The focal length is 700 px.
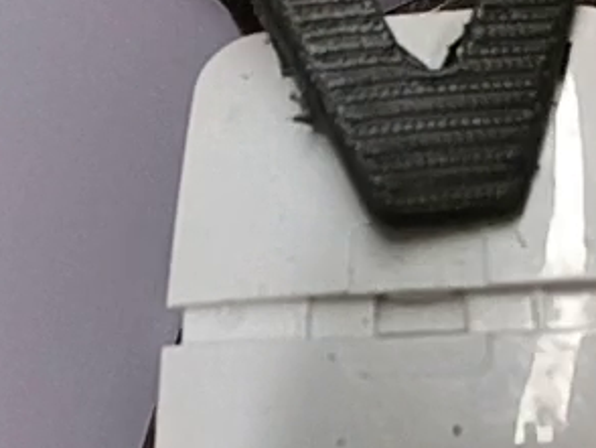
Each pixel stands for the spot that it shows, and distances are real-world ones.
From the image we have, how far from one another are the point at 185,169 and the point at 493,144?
33 mm

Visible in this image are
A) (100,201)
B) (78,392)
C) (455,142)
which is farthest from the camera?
(100,201)

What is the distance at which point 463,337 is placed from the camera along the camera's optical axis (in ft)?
0.196

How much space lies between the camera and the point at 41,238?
64.0 cm

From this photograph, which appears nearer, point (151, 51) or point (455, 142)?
point (455, 142)

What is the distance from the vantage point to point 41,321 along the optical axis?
624 millimetres

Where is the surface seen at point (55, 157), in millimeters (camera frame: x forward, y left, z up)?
(667, 242, 70)

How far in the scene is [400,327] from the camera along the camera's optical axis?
0.062 meters

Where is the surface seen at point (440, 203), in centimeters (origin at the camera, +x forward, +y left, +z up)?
(6.1, -1.3, 0.2)

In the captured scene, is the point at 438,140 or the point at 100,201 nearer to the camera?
the point at 438,140

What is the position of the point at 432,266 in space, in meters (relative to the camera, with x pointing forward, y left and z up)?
(0.062, -0.012, -0.004)

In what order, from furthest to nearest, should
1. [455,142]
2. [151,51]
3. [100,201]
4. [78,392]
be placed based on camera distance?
[151,51], [100,201], [78,392], [455,142]

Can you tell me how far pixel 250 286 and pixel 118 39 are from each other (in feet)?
2.397

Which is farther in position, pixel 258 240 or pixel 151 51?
pixel 151 51

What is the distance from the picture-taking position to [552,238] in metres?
0.060

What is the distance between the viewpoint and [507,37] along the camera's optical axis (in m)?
0.062

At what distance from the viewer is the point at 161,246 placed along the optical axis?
725 mm

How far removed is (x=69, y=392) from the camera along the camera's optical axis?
0.626 metres

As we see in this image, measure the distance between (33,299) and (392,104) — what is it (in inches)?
24.48

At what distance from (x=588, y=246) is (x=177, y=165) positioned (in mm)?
720

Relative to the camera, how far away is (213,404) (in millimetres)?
65
